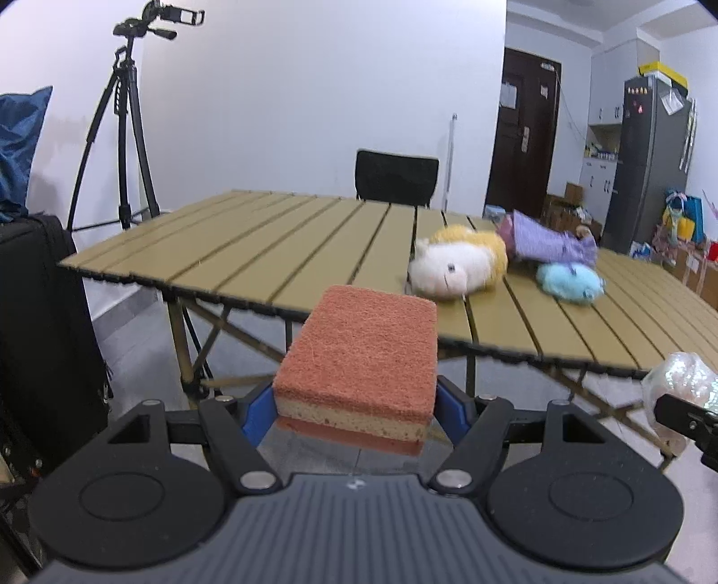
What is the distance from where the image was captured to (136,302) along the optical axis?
1109mm

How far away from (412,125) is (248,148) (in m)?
1.013

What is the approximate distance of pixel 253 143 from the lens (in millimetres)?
1860

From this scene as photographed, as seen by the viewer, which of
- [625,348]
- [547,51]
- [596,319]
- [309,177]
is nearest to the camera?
[625,348]

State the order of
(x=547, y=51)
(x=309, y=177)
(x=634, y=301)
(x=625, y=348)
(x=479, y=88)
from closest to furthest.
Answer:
(x=625, y=348)
(x=634, y=301)
(x=479, y=88)
(x=309, y=177)
(x=547, y=51)

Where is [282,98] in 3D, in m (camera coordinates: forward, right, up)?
(1.709, -0.453, 1.212)

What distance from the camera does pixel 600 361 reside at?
0.787 ft

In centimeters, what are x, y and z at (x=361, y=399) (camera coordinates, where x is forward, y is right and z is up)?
(11.9, 0.1, -3.6)

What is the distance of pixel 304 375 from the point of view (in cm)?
12.7

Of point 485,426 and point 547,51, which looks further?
point 547,51

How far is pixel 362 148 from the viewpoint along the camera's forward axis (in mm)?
1769

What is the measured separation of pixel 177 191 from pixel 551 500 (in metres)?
2.582

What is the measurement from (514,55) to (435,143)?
9.429ft

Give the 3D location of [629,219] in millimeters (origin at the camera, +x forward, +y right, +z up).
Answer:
(2074, 2277, 686)

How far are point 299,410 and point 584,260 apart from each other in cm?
41.1

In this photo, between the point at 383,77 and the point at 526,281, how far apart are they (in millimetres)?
1704

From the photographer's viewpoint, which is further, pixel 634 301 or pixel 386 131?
pixel 386 131

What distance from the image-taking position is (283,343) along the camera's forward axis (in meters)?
1.064

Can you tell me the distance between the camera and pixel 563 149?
3.311m

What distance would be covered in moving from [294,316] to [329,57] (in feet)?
6.266

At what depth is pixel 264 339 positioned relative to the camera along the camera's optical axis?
107.6cm

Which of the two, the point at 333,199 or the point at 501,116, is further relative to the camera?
the point at 501,116

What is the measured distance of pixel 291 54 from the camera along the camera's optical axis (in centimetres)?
157.5
